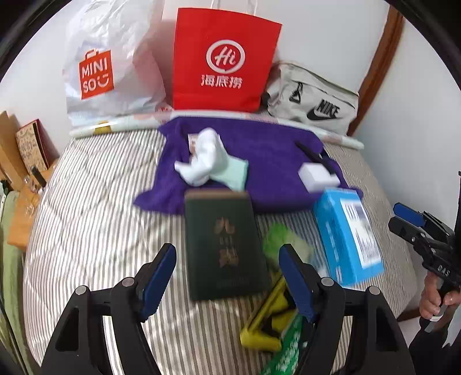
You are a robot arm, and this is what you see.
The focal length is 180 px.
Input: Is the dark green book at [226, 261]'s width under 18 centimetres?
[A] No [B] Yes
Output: B
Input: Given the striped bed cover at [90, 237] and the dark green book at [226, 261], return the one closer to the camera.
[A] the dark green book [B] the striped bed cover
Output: A
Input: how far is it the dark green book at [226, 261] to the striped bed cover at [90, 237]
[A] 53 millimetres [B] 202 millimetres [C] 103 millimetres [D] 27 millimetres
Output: B
